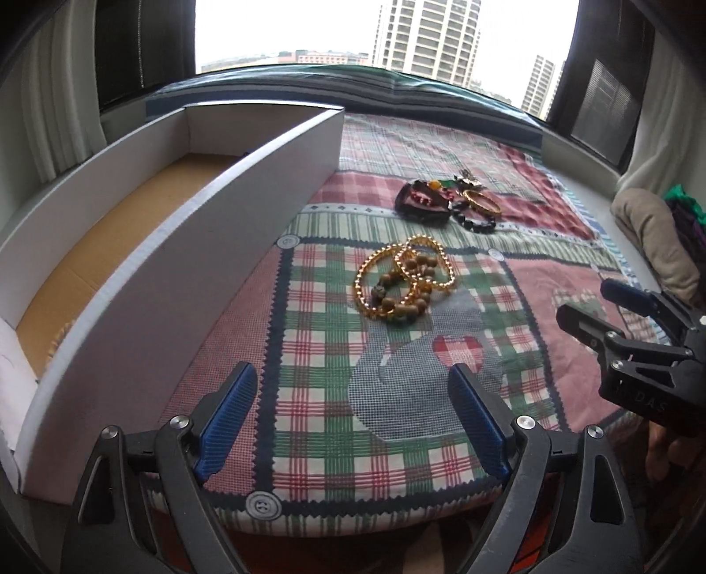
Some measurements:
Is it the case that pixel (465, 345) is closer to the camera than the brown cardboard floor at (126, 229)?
yes
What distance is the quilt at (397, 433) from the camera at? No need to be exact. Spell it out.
six inches
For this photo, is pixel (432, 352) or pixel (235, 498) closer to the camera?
pixel (235, 498)
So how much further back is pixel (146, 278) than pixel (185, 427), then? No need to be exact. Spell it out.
two inches
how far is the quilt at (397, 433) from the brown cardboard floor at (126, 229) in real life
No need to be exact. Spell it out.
fifteen inches
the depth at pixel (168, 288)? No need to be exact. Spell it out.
five inches
